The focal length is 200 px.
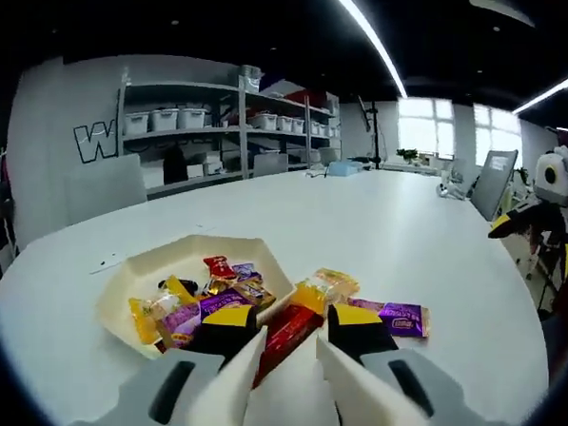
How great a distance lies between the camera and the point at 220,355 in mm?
60

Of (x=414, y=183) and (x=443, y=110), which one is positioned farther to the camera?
(x=443, y=110)

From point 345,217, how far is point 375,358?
15.55 inches

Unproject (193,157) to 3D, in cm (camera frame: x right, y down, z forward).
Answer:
(-118.3, -73.0, 237.8)

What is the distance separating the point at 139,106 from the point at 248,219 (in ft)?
7.83

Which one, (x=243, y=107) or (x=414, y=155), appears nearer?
(x=243, y=107)

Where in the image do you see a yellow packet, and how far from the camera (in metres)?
[323,288], 0.173 metres

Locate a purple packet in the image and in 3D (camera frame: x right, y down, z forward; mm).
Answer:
[398, 318], at (91, 84, 126)

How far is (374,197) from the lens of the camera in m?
0.60

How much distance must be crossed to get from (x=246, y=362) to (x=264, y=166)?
2553mm

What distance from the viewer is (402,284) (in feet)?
0.62

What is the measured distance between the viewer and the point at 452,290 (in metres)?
0.16

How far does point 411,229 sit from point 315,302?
0.939ft

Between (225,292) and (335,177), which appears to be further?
(335,177)

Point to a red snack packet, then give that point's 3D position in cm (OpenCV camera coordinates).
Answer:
(288,333), at (0.3, 8.8, 12.8)

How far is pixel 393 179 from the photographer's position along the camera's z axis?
3.420ft

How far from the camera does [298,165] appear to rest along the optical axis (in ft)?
10.94

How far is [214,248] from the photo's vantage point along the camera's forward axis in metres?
0.26

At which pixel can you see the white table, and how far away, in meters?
(381, 226), 0.359 meters

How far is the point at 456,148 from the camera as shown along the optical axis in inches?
135.51

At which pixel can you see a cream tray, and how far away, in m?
(154, 264), 0.220 m

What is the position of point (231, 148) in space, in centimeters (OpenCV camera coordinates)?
(-79.5, -97.2, 287.4)
